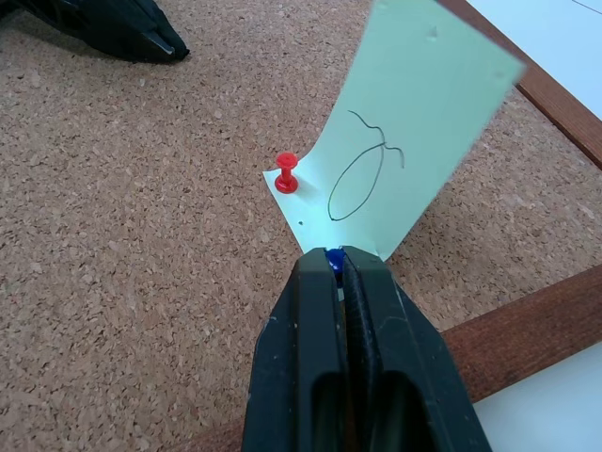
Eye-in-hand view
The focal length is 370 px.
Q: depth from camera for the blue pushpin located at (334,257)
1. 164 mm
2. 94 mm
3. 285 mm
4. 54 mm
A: 2.
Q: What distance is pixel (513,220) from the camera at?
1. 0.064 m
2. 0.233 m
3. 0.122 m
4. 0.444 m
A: 3.
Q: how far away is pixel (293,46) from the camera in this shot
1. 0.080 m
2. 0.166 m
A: 2.
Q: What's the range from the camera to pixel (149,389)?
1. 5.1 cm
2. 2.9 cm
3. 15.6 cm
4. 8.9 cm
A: 4.
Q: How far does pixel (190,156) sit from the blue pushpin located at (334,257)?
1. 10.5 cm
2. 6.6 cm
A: 2.
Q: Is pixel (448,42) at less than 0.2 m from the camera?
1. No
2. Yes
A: 2.
